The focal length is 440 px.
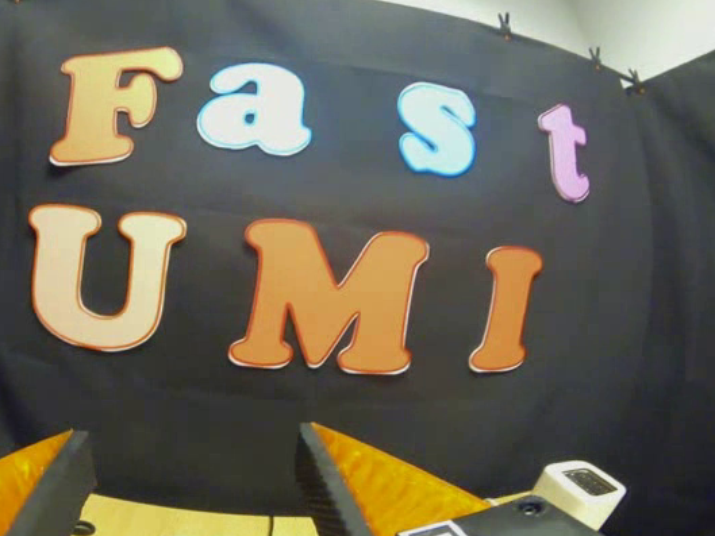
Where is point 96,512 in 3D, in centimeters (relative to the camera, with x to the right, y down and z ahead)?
(-40.9, 52.5, 56.3)

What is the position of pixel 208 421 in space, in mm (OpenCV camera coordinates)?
(-252, 329, 721)

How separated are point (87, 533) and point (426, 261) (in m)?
0.825

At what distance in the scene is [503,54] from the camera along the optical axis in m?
0.946

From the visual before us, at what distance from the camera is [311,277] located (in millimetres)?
771

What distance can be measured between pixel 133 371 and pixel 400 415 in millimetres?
527

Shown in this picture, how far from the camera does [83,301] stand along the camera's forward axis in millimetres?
662

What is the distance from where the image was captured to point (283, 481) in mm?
761

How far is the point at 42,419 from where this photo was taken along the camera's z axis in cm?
63.6

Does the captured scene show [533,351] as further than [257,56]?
Yes

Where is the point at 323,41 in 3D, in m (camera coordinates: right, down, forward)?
(-0.031, -0.540, 0.810)

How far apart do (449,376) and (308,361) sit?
30.2 cm

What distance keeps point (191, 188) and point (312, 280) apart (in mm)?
291

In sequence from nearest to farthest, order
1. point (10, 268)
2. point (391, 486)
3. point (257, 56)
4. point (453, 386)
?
point (391, 486) → point (10, 268) → point (257, 56) → point (453, 386)

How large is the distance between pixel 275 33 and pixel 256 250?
20.80 inches

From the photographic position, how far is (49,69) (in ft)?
2.074

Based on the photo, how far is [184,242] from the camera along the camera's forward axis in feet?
2.341

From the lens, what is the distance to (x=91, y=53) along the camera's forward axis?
0.661 metres

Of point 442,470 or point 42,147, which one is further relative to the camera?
point 442,470

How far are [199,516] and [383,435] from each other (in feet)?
1.294

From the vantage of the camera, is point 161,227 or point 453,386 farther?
point 453,386

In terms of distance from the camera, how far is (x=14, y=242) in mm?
627

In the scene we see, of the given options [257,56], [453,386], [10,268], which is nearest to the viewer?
[10,268]
